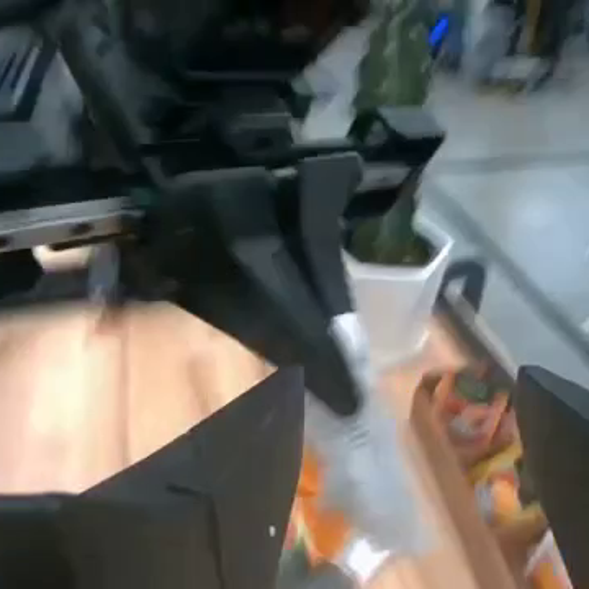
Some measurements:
Distance the end effector must still advance to draw level with the sachet at pixel (357, 416)?
4.0 centimeters
Does the hand have to go higher or lower in its camera image to point at the sachet at pixel (357, 416)?
down
To get my fingers lined up with the sachet at pixel (357, 416), which way and how far do I move sideways?
left 1.3 centimeters
